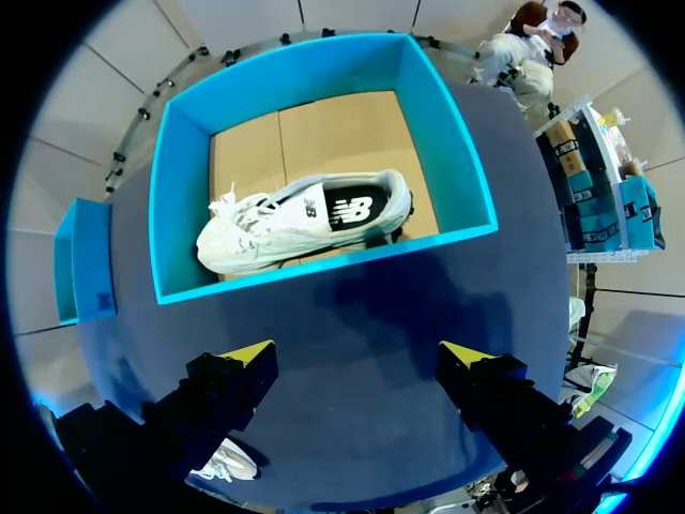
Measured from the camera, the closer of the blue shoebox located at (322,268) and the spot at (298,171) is the blue shoebox located at (322,268).
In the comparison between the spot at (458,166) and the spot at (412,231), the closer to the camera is the spot at (458,166).
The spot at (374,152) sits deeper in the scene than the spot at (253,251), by 8.6 cm.
